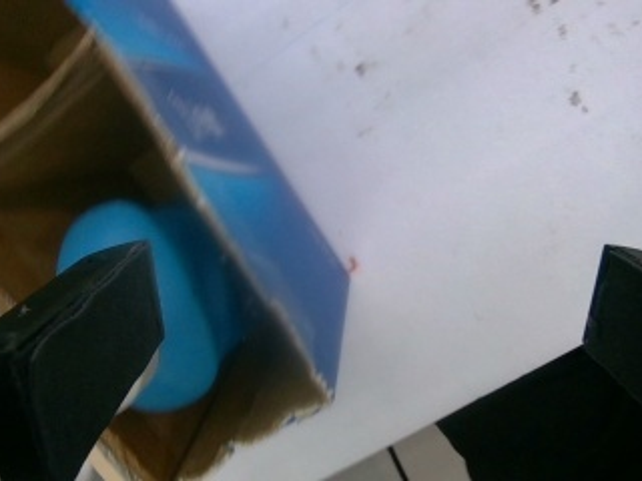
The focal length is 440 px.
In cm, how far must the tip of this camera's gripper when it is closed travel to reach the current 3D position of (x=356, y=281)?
21.1

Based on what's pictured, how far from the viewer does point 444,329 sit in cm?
32.6

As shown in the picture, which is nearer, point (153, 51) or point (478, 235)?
point (153, 51)

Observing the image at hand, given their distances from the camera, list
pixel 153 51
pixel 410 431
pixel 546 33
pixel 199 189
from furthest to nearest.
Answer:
pixel 410 431
pixel 546 33
pixel 153 51
pixel 199 189

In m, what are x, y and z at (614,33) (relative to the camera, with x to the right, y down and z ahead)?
(0.190, -0.134, 0.275)

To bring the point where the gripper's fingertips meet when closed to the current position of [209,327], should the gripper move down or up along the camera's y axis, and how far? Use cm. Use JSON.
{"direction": "down", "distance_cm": 2.6}

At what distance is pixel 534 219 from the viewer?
30.4cm

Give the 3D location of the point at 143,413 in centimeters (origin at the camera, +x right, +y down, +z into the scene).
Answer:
(-8.3, 8.1, 20.3)

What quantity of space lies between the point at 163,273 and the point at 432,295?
0.706 feet

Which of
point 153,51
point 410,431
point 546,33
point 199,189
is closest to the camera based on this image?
point 199,189

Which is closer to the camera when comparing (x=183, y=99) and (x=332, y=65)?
(x=183, y=99)

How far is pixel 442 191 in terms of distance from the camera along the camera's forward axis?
11.98 inches

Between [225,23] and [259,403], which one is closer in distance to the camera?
[259,403]

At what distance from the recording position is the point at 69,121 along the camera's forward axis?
0.178 metres

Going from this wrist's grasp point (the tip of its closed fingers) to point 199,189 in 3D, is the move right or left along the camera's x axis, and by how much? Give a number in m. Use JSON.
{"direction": "left", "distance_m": 0.053}

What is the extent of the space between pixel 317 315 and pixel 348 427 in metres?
0.193

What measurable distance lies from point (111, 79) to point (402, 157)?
0.190 metres

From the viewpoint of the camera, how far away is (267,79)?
29.6 cm

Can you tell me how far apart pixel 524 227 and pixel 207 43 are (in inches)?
9.98

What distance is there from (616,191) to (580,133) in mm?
49

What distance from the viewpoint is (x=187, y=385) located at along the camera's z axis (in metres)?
0.167

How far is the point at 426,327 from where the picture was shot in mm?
327

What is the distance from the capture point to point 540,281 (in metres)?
0.313

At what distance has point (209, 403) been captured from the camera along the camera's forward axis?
0.787 ft

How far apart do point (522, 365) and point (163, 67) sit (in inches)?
12.35

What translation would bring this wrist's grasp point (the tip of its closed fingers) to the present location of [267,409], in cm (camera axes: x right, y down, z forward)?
(-3.4, 6.4, 6.9)

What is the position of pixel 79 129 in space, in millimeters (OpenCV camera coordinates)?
(-107, -49, 194)
